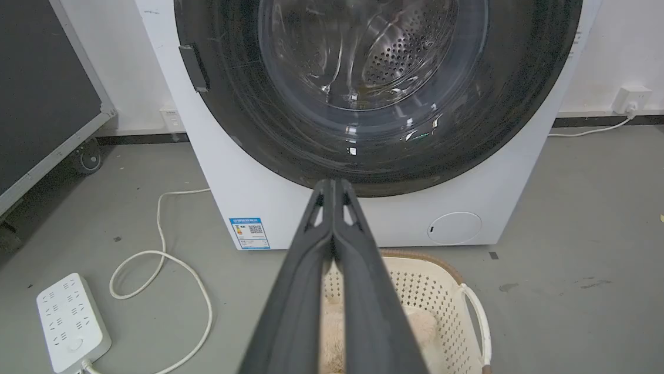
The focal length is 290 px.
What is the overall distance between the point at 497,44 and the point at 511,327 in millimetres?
510

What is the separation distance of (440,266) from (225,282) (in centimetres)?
46.4

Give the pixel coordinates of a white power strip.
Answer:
(70, 326)

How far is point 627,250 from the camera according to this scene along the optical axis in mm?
634

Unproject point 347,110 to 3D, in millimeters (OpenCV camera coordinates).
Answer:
(26, -128, 479)

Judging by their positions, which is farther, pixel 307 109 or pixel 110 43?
pixel 110 43

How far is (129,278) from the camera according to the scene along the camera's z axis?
0.696 metres

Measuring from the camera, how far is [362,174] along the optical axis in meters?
0.473

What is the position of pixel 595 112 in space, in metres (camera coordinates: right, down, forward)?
(0.961, -0.271, 0.967)

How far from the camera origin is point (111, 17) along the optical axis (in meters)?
0.875

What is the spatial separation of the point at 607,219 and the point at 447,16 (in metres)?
0.723

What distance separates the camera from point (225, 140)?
0.485 metres

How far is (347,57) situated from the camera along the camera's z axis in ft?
1.400

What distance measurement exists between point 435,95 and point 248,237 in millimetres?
485

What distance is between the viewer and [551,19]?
1.014 feet

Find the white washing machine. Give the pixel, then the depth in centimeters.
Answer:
[249,197], 57.0 centimeters

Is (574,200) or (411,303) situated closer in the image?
(411,303)

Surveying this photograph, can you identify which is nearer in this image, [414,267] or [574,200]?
[414,267]

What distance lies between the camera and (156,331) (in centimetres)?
59.3
